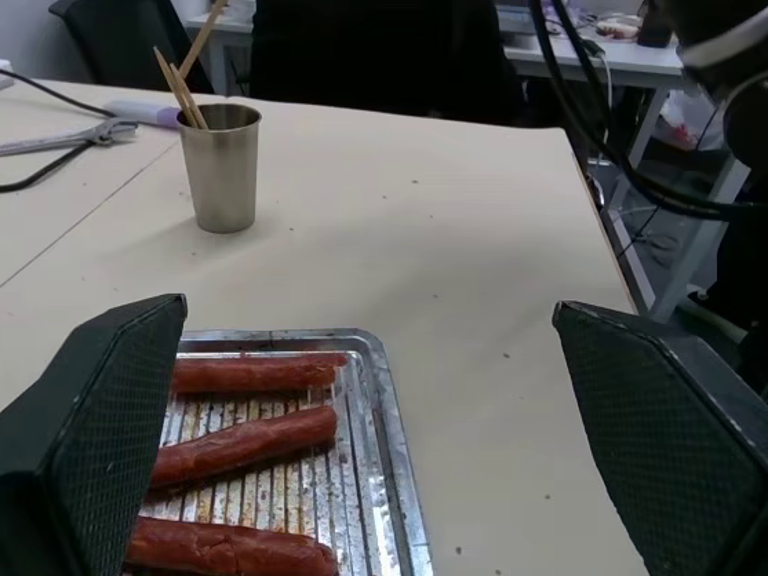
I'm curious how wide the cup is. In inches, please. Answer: 2 inches.
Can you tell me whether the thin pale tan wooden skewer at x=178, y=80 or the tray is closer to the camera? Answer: The tray.
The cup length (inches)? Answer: 4 inches.
